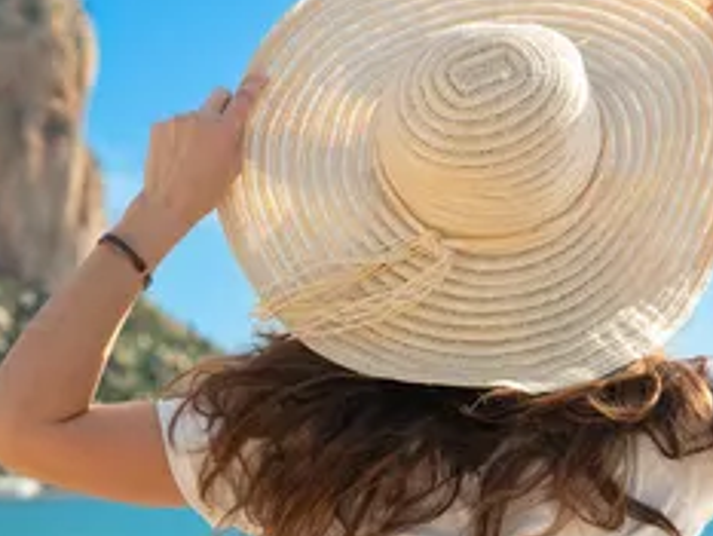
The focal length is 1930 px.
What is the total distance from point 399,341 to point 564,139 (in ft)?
0.76

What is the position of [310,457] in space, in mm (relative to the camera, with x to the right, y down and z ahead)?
(-41, 169, 1723)

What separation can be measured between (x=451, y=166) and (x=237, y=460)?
1.11ft

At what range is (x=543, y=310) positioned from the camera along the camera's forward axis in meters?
1.75

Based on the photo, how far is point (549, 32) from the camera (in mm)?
1814

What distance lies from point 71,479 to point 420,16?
0.58 meters

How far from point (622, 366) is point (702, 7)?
1.32 ft

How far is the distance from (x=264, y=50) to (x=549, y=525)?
59 centimetres

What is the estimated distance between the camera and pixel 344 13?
1.96 meters

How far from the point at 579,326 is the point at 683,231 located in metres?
0.14

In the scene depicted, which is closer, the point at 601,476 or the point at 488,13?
the point at 601,476

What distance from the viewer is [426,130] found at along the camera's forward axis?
173 centimetres

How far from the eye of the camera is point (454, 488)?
1675mm

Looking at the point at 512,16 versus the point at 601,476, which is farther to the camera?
the point at 512,16

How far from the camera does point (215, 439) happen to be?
1779 mm

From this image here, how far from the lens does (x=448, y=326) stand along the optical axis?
1.76 m

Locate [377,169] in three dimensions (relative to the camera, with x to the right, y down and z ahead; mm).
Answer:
(20, -92, 1829)

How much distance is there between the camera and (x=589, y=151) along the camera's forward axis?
177 centimetres

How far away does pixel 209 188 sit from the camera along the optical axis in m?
1.92

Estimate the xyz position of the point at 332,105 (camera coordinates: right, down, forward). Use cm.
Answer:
(-2, -16, 192)
